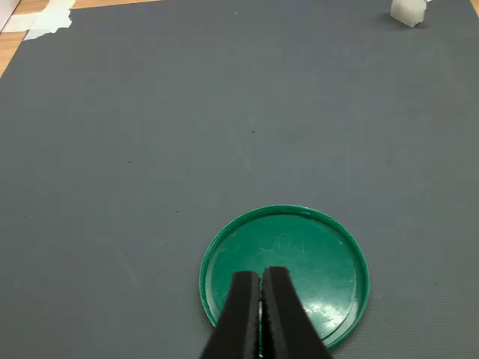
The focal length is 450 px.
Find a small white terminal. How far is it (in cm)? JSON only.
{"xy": [409, 11], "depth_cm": 35.8}
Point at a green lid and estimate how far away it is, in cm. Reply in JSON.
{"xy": [299, 250], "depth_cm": 24.7}
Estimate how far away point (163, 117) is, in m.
0.34
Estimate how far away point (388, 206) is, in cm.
26.1
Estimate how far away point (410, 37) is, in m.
0.35
